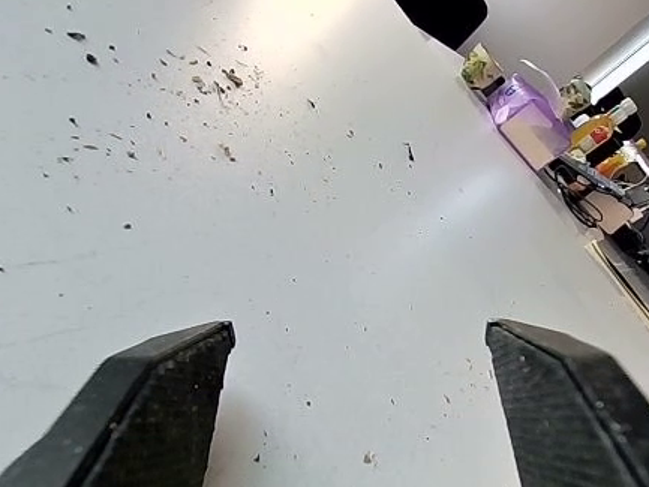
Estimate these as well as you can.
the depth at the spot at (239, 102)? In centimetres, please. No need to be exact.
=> 17 centimetres
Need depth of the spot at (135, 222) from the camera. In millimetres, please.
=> 110 millimetres
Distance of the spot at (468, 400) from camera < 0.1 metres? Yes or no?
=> no
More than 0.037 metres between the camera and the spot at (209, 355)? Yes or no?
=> yes
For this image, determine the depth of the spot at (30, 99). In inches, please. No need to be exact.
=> 4 inches
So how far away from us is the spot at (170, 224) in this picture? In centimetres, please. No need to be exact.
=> 12 centimetres
